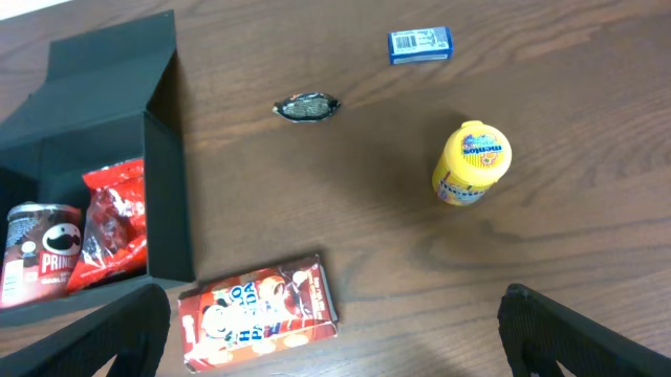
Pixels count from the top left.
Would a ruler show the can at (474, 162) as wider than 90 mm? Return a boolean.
False
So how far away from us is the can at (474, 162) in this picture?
Maybe 29.4 cm.
